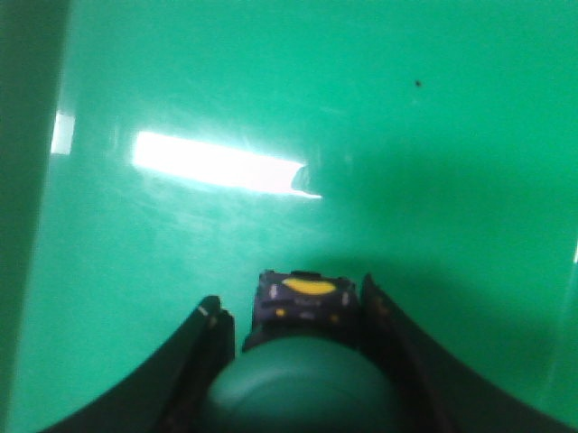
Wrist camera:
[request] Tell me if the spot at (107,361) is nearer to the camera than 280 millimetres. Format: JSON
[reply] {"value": true}
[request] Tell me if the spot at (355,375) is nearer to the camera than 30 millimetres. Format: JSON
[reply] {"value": false}
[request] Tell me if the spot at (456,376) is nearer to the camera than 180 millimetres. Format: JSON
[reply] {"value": true}
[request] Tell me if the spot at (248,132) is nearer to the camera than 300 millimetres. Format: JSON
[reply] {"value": true}
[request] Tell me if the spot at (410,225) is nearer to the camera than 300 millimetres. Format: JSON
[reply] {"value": true}
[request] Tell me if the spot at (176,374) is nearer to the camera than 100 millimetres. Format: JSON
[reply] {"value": true}
